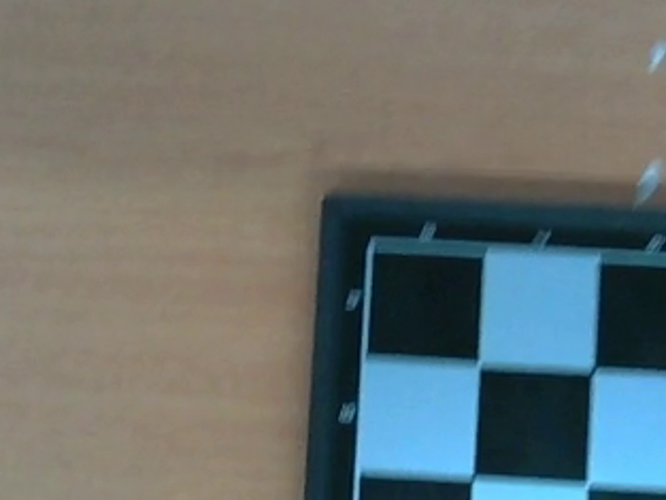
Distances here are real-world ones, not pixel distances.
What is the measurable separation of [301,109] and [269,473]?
4.36 inches

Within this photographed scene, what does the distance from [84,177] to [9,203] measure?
0.025 m

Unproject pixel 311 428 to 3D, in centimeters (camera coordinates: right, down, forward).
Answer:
(-0.6, 5.0, 23.2)

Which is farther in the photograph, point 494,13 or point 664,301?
point 494,13

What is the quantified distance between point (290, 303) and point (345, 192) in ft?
0.123

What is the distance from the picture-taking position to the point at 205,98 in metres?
0.266

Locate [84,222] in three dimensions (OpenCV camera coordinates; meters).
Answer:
(-0.076, -0.008, 0.265)

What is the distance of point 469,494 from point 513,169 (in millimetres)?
97

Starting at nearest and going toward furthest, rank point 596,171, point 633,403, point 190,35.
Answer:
point 633,403
point 596,171
point 190,35

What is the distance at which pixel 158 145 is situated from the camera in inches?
10.46

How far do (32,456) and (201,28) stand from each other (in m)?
0.141

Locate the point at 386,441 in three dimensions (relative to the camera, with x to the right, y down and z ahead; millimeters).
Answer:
(15, 53, 227)

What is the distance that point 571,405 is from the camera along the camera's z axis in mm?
223

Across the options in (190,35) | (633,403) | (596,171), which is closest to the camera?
(633,403)

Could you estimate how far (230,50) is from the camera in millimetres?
268

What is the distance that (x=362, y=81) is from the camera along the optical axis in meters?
0.261

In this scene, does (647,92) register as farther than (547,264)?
Yes

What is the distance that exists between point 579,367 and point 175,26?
0.526 feet

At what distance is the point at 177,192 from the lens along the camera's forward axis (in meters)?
0.263

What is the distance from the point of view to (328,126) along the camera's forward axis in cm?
26.0

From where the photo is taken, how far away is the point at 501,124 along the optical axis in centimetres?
25.4

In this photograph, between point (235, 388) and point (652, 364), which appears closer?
point (652, 364)

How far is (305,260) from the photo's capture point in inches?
10.03
